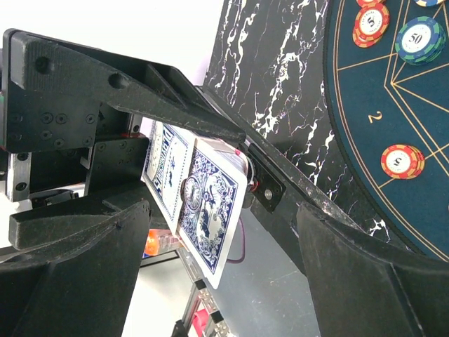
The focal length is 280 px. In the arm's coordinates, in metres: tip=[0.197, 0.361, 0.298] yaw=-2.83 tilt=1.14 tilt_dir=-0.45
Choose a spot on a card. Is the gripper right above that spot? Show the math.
Card: at (215, 184)
Going straight down, the gripper lands at: (222, 207)
Offset right in the picture ≈ 0.005 m, ignoring height (the point only appears left of the landing spot because of the viewpoint)
Offset up in the picture ≈ 0.015 m
Picture right, in the arm's axes = (cos(yaw), sin(yaw)) = (cos(-2.83), sin(-2.83)) = (-0.952, -0.307)
Picture up, in the arm's axes = (-sin(yaw), cos(yaw)) = (0.307, -0.952)
Move = offset right × picture right + offset up × picture up = 0.005 × (-0.952, -0.307) + 0.015 × (0.307, -0.952) = (0.000, -0.016) m
Goal = tip + move = (0.197, 0.361) + (0.000, -0.016) = (0.197, 0.345) m
Distance to move = √(0.000² + (-0.016)²) = 0.016 m
Lined up (within 0.02 m)? 0.016 < 0.02, so yes
